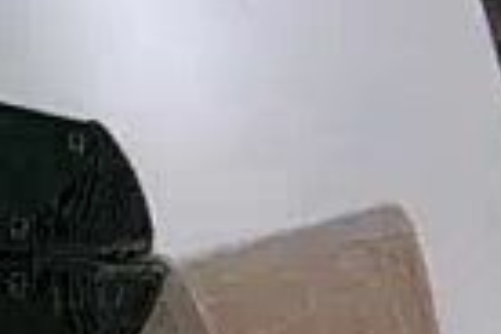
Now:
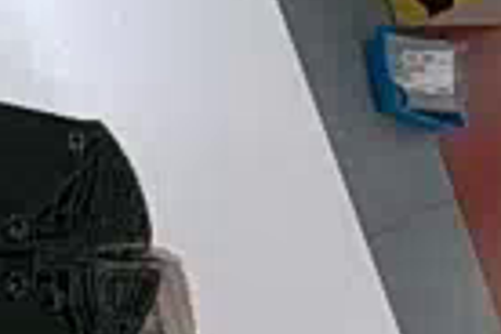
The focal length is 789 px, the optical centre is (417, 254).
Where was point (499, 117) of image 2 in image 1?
out of view
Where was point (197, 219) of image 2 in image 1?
[467, 255]
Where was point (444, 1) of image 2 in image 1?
out of view
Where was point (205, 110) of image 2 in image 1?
[469, 180]
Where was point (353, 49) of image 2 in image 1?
hidden
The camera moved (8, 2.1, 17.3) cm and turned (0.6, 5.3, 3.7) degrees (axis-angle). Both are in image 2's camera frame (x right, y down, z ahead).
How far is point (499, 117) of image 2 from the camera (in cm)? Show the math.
In image 1: out of view, so can't triangulate
Depth by eye ≈ 253.2 cm
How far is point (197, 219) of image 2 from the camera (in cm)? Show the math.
In image 1: (467, 255)
Lens distortion: small
Without the rotation = (467, 255) rotated by (-0.6, -5.3, -3.7) degrees = (394, 262)
Parallax in x = 394 − 197 = 197 px
Pixels from centre = 394 − 417 = -23 px
Depth = (focal length × move right − pixels from centre × move ahead) / parallax = (789 × 8 − (-23) × 17.3) / 197 = (6312 − (-397.9)) / 197 = 6709.9 / 197 = 34.1 cm
